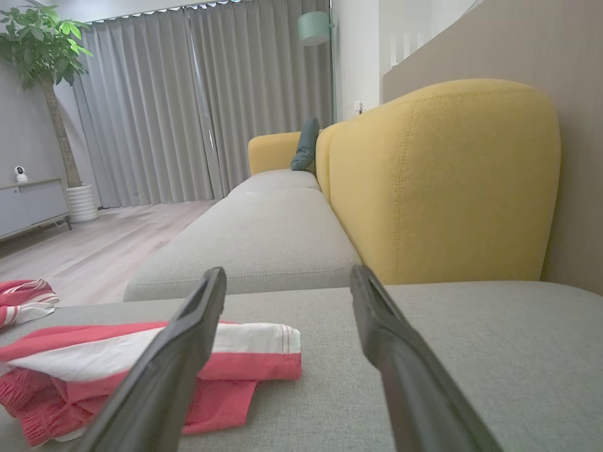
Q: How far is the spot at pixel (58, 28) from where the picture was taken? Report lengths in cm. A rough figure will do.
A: 276cm
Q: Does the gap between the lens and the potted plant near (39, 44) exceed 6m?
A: no
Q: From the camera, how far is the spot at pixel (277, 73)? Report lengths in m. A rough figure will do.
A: 3.65m
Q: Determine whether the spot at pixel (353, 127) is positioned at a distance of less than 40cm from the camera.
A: no
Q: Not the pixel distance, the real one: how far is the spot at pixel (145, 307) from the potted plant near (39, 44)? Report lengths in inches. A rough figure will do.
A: 137in
